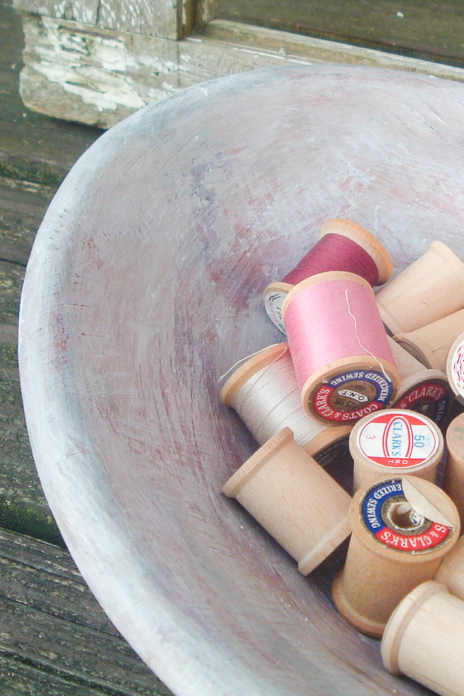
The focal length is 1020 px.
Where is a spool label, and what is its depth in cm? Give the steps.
Pixel: (399, 520)
Edge pixels: (363, 495), (438, 546)
Size in pixels = √((438 - 363)² + (546 - 495)²) = 91 px
True size ≈ 2.4 cm
Distance from the camera = focal length × true size / size in pixels = 1020 × 2.4 / 91 = 26.9 cm
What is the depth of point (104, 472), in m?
0.24
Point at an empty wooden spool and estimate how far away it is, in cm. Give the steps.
Pixel: (392, 548)
Edge pixels: (351, 624), (429, 481)
Size in pixels = √((429 - 351)² + (624 - 481)²) = 163 px
True size ≈ 4.2 cm
Distance from the camera = focal length × true size / size in pixels = 1020 × 4.2 / 163 = 26.3 cm
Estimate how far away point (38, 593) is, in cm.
37.0
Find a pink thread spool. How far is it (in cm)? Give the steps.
Pixel: (339, 347)
Edge pixels: (321, 272), (357, 419)
Size in pixels = √((357 - 321)² + (419 - 272)²) = 151 px
True size ≈ 4.5 cm
Distance from the camera = focal length × true size / size in pixels = 1020 × 4.5 / 151 = 30.4 cm
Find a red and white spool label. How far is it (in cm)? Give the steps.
Pixel: (397, 440)
Edge pixels: (356, 437), (438, 442)
Size in pixels = √((438 - 356)² + (442 - 437)²) = 82 px
True size ≈ 2.3 cm
Distance from the camera = focal length × true size / size in pixels = 1020 × 2.3 / 82 = 28.6 cm
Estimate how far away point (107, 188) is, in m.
0.30
